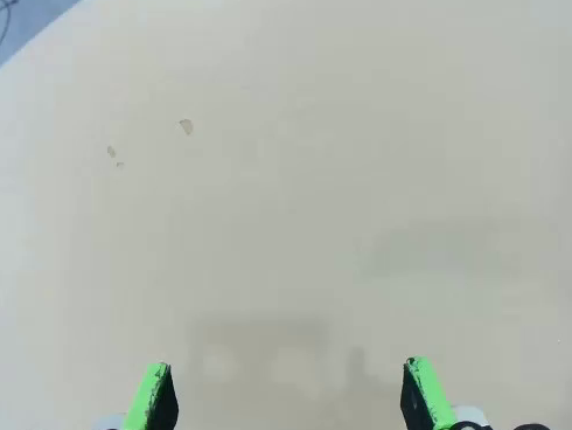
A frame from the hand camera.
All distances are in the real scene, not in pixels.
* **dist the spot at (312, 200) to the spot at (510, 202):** 12.6 cm
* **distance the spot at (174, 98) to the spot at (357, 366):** 21.5 cm
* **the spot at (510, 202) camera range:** 24.0 cm
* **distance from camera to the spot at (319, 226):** 25.3 cm
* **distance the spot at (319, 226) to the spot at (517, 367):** 15.1 cm
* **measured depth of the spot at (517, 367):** 21.8 cm
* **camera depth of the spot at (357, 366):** 23.2 cm
